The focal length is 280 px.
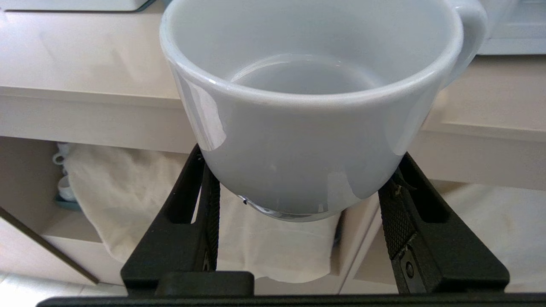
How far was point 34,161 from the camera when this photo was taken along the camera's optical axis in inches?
28.13

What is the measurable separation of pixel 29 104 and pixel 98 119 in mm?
91

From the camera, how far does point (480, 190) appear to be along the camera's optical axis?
50.4 centimetres

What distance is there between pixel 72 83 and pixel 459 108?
46.1 centimetres

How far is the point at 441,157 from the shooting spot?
1.076 feet

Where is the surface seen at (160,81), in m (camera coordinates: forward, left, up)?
(0.344, 0.142, 0.089)

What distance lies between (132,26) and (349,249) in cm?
57.9

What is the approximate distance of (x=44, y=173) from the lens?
744 millimetres

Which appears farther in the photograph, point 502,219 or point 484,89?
point 502,219

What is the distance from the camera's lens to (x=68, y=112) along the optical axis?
362 millimetres

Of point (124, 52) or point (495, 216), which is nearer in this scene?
point (124, 52)

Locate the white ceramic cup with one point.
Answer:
(307, 128)

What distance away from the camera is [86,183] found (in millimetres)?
700

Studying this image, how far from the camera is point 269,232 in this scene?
64.5 cm

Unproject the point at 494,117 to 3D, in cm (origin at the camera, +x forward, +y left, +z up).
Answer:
(28.9, -23.2, 3.7)

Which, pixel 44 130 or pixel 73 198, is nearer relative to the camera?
pixel 44 130

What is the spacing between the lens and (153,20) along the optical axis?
48.5cm

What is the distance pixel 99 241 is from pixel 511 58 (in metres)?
0.933
